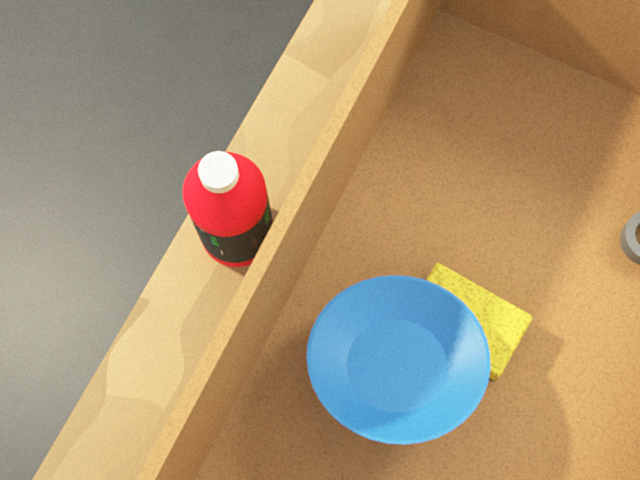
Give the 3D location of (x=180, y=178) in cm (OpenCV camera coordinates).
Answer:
(-24.7, -10.9, 179.6)

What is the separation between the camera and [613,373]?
35.43 inches

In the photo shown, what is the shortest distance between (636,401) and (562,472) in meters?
0.092

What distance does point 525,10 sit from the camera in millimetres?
937

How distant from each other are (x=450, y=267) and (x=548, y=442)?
0.177 metres

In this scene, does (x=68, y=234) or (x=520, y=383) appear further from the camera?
(x=68, y=234)

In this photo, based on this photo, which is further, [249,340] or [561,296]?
[561,296]

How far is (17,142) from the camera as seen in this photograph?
71.71 inches

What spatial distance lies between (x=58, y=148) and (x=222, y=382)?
112.6cm

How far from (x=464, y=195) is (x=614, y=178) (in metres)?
0.142

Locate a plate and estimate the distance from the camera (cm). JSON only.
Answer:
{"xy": [398, 359], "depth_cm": 86.3}

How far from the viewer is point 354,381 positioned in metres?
0.853

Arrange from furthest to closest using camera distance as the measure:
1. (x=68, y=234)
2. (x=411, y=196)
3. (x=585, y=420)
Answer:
(x=68, y=234) > (x=411, y=196) > (x=585, y=420)

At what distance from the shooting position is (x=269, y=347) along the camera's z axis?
91.2cm

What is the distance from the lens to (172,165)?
1.804 m

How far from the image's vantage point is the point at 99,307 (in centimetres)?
173.1

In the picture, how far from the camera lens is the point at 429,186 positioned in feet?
3.130

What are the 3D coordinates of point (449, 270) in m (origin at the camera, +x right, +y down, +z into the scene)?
(0.115, 0.027, 0.899)
